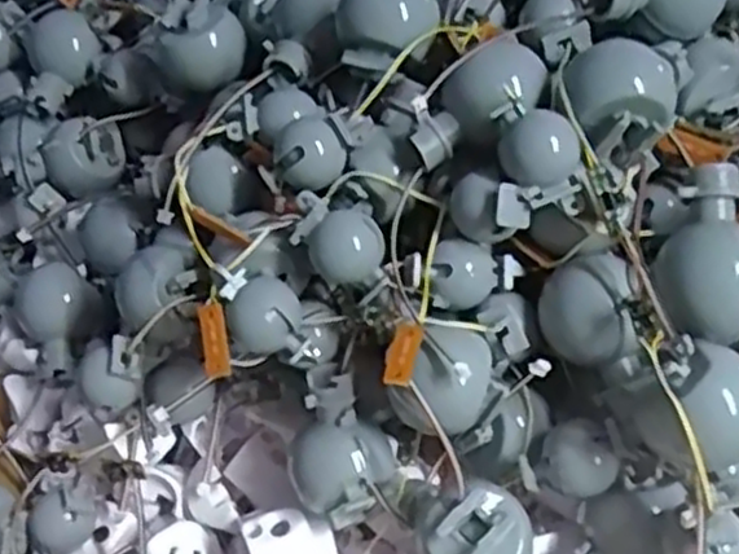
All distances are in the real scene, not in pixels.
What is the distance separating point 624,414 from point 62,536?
22.0 centimetres

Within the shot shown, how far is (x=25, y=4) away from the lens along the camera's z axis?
19.19 inches

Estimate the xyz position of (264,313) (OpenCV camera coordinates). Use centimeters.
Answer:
(-3.4, 1.2, 30.0)

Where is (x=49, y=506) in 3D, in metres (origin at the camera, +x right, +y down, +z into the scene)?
(-0.127, 0.091, 0.361)

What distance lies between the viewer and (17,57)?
0.472 m

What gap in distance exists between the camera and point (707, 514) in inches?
10.56

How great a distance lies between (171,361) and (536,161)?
16.3 cm

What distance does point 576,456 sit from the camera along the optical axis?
299 millimetres

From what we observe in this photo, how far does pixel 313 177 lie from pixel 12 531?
18.7cm

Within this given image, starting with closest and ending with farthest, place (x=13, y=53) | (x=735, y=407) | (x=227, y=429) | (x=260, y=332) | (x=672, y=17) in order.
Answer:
1. (x=735, y=407)
2. (x=260, y=332)
3. (x=672, y=17)
4. (x=227, y=429)
5. (x=13, y=53)

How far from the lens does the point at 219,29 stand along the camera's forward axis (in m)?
0.389

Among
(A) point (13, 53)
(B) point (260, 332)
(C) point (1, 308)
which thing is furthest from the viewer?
(A) point (13, 53)

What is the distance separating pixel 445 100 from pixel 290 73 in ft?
0.238

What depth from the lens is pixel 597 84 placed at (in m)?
0.298

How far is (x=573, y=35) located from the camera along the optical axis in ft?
1.084

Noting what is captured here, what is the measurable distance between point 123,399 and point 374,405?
9.6 cm

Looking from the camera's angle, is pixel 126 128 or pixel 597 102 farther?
pixel 126 128

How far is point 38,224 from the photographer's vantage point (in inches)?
16.27

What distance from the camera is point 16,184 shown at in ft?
1.410

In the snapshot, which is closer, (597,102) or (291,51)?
(597,102)

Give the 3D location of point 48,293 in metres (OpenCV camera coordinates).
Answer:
(-0.140, 0.007, 0.397)

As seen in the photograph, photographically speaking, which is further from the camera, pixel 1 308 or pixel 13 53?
pixel 13 53

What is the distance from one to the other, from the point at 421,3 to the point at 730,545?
210 millimetres
